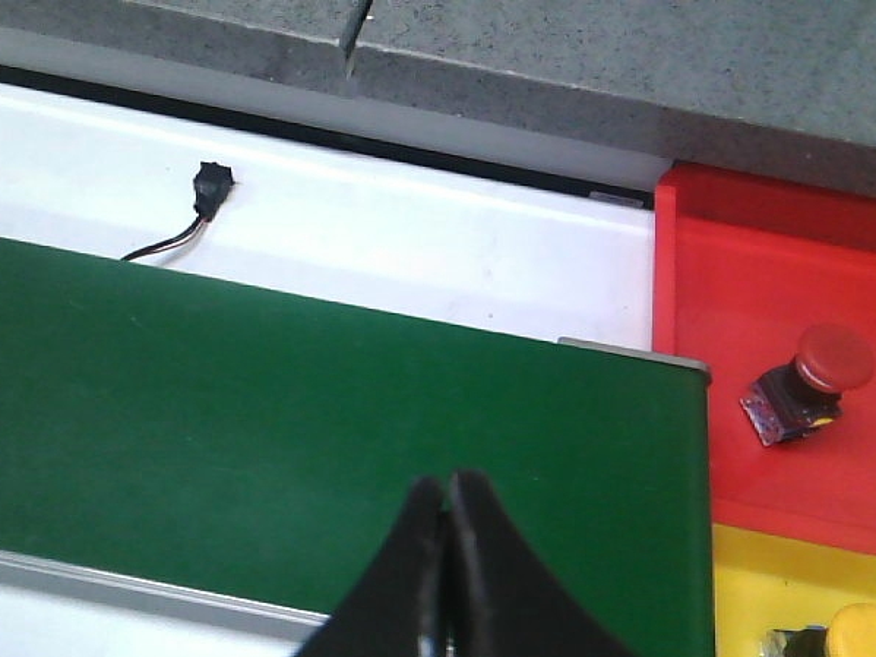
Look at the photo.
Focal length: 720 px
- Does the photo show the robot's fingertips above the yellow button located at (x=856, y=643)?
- Yep.
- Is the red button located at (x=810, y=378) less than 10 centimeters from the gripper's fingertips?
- nope
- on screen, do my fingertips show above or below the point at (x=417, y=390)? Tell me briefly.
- The fingertips appear below the point at (x=417, y=390) in the 2D image.
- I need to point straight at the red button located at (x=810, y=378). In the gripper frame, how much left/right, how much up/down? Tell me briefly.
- You'd move 18.3 centimeters right and 7.9 centimeters down.
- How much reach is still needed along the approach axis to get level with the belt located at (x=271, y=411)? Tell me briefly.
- 19.9 centimeters forward.
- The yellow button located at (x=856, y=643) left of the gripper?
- nope
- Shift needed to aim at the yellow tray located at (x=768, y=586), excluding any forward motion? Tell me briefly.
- 16.5 centimeters right and 18.3 centimeters down, roughly.
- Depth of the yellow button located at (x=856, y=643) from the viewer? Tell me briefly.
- 29.1 centimeters, roughly.
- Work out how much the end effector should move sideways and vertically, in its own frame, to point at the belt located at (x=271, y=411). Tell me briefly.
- Move 8.3 centimeters left and 7.9 centimeters down.
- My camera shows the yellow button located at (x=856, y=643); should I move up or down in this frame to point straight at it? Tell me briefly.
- Move down in the image.
